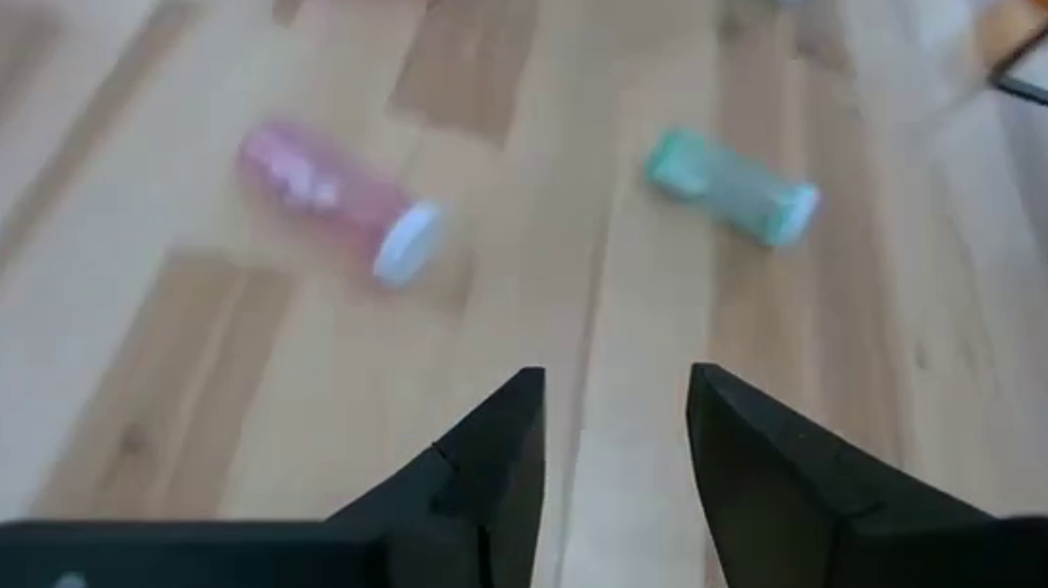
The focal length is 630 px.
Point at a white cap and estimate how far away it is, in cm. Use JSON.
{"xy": [410, 243], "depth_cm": 19.4}
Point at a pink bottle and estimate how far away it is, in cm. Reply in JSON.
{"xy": [311, 176], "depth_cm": 19.7}
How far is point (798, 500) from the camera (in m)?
0.065
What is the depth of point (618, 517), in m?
0.185
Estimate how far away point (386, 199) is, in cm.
20.3
